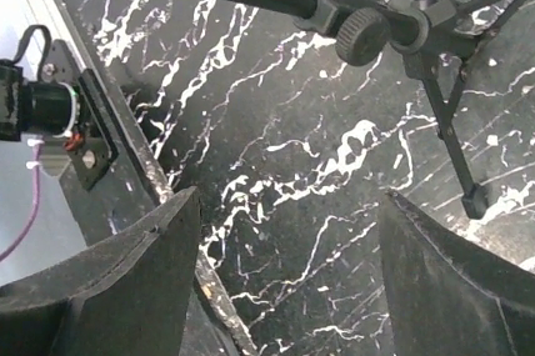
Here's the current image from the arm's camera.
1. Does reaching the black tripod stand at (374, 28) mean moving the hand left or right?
right
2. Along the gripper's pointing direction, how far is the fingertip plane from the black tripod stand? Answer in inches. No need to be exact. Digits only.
4
